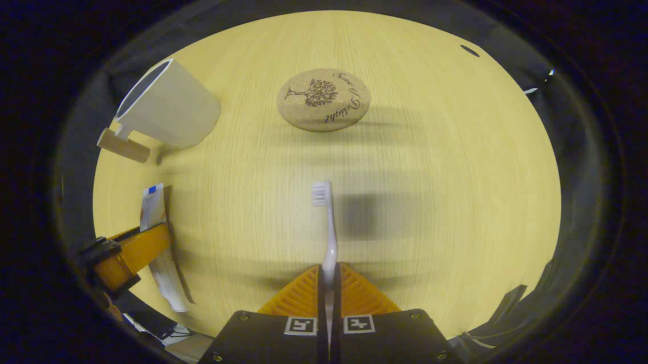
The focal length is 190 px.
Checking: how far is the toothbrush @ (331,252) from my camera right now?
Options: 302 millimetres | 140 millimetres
140 millimetres
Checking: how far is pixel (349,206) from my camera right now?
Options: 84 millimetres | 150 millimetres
150 millimetres
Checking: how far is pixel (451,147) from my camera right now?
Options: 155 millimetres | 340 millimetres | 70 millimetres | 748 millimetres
155 millimetres
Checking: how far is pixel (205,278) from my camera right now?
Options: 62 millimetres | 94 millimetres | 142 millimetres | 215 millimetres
142 millimetres
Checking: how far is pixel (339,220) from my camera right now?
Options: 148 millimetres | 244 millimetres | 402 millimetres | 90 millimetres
148 millimetres
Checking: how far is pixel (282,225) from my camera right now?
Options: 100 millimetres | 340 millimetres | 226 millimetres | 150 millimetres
150 millimetres
